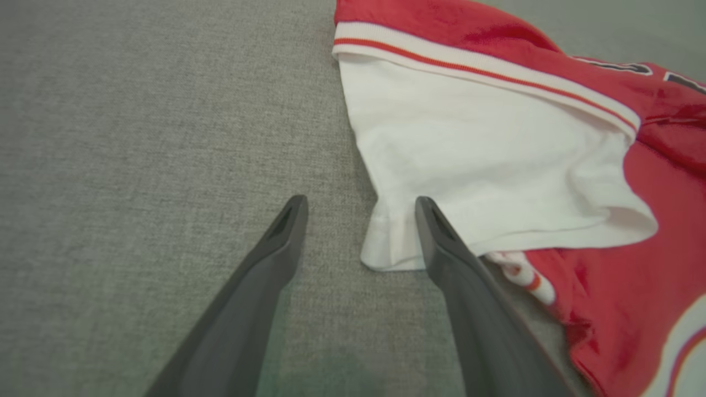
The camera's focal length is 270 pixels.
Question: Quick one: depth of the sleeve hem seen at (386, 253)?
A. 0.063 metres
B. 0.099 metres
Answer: B

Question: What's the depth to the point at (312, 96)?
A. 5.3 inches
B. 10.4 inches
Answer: A

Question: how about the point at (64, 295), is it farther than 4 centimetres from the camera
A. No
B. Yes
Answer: B

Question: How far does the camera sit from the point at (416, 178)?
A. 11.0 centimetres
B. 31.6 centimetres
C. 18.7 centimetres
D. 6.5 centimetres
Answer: A

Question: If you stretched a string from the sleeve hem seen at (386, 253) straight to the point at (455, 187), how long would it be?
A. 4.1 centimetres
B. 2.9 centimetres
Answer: A

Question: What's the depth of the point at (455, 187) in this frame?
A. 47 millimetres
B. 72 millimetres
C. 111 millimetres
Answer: C

